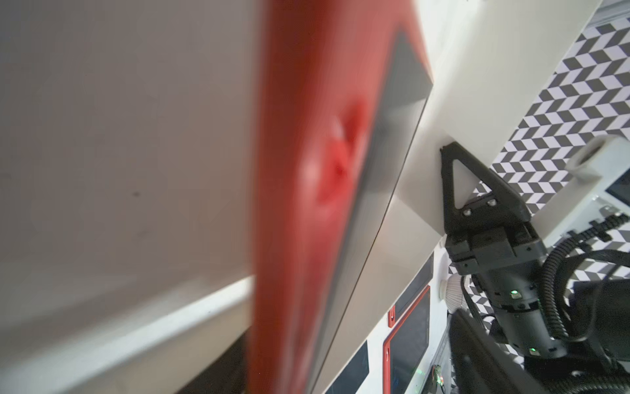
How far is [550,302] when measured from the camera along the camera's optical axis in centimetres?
19.0

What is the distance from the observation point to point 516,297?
200mm

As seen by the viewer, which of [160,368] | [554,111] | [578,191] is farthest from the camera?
[554,111]

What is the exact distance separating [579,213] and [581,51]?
524 mm

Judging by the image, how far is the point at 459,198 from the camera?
21.3 centimetres

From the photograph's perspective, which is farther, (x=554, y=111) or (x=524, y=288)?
(x=554, y=111)

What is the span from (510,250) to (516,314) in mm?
64

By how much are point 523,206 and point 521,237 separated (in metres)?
0.025

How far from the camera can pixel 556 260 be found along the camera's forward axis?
0.185 m

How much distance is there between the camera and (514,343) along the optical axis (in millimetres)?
214

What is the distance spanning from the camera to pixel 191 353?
62mm

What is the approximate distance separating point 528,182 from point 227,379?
0.708m

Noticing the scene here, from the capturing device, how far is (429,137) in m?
0.221

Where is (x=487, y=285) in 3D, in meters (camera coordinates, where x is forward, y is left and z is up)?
(0.209, -0.155, -0.076)

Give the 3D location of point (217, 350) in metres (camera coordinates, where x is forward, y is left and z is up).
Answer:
(0.085, 0.041, -0.055)

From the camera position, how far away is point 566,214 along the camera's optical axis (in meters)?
0.179

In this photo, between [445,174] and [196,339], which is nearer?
[196,339]

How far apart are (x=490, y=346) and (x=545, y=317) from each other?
0.199 m

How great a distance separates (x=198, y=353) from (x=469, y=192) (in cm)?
23.3

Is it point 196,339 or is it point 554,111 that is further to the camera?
point 554,111

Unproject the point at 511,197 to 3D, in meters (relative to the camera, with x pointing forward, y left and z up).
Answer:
(0.186, -0.158, 0.003)

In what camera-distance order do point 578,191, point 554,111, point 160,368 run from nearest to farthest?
point 160,368, point 578,191, point 554,111

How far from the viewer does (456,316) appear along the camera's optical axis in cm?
8.8
